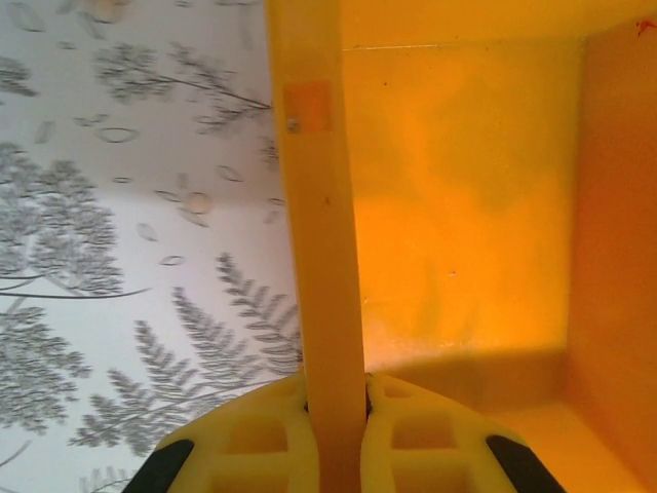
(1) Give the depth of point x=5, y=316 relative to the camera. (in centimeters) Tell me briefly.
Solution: Along the camera's viewing axis, point x=5, y=316 is 13.2 cm out.
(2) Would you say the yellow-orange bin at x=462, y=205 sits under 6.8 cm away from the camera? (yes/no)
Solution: no
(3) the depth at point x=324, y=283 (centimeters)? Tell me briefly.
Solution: The distance between the lens and point x=324, y=283 is 6.7 cm.
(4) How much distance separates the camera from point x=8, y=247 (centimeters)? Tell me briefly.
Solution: Point x=8, y=247 is at a depth of 12.8 cm.
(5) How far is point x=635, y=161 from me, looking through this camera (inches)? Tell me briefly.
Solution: The estimated depth of point x=635, y=161 from the camera is 4.9 in.
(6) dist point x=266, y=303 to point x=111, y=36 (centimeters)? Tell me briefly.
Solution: A string stretched from point x=266, y=303 to point x=111, y=36 would measure 9.7 cm.
